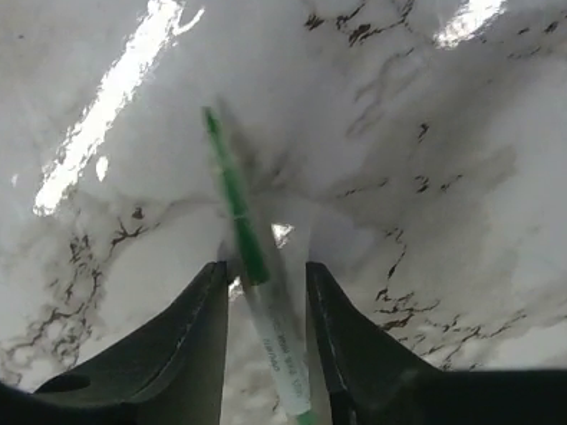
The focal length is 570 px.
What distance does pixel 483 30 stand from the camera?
116mm

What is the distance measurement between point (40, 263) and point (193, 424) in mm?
84

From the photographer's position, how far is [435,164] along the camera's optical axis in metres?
0.133

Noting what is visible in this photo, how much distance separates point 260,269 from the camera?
15.2cm

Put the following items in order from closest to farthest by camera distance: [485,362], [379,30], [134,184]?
[379,30] → [134,184] → [485,362]

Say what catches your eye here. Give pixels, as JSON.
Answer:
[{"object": "clear pen", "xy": [236, 185]}]

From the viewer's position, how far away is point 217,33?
0.398 feet

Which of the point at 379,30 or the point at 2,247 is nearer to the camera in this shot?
the point at 379,30

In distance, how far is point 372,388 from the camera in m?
0.070

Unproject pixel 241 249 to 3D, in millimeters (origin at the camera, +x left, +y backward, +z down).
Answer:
(11, -149, 10)

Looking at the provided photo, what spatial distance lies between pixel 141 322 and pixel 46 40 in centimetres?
8.2

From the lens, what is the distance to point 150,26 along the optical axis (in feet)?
0.399

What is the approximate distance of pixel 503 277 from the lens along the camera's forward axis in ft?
0.482

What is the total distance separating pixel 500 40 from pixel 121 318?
124 millimetres

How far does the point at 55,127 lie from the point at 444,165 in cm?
9.4

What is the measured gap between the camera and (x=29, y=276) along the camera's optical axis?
0.160 metres

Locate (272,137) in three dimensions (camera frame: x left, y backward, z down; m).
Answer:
(0.003, -0.132, -0.018)
